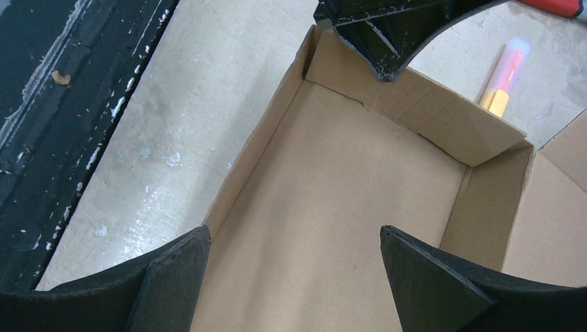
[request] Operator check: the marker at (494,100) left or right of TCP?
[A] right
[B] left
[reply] [A]
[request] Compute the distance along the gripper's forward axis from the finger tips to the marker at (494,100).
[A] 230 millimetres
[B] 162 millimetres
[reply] [B]
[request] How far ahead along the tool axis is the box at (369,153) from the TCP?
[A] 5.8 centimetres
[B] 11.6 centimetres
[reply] [B]
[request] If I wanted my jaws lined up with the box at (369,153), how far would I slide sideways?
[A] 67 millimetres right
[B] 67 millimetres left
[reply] [A]
